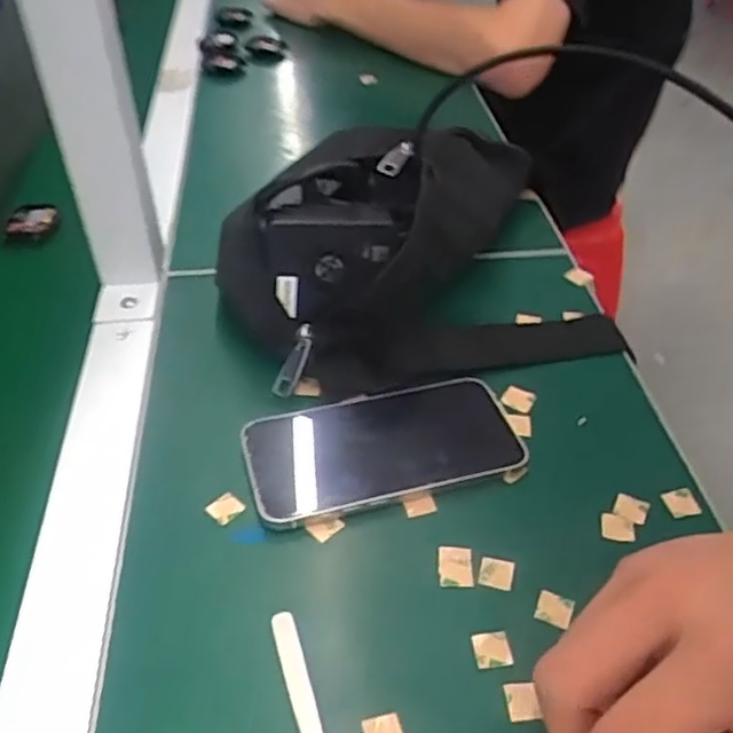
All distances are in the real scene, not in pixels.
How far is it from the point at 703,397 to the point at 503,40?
1.264 m

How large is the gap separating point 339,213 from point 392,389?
4.27 inches

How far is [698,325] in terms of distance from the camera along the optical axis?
1730 millimetres

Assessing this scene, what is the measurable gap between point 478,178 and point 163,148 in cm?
42.2

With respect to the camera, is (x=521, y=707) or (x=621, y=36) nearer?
(x=521, y=707)

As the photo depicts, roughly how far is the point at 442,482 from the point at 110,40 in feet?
1.025

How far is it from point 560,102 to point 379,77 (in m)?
0.240

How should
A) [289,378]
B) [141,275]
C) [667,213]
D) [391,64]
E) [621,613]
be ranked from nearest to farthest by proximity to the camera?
[621,613] → [289,378] → [141,275] → [391,64] → [667,213]

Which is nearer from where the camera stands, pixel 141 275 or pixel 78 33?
pixel 78 33

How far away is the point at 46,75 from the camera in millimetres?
431

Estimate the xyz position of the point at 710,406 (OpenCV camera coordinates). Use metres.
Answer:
(0.837, 0.096, 1.818)

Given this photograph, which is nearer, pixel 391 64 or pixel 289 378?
pixel 289 378

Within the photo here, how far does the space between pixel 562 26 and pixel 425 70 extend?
158 mm

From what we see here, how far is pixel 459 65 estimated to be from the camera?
84.7cm

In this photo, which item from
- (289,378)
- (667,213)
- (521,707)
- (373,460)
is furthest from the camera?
(667,213)

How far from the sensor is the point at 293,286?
1.439 feet

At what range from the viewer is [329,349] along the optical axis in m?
0.443

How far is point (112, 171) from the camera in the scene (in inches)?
18.51

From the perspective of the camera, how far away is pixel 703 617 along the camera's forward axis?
22.9cm

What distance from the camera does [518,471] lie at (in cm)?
39.8

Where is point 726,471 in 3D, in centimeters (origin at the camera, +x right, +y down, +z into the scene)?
(89.8, 26.1, 186.3)

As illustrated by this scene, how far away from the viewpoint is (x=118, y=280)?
0.520 meters

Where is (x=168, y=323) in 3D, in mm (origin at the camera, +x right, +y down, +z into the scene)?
(-143, -31, 541)
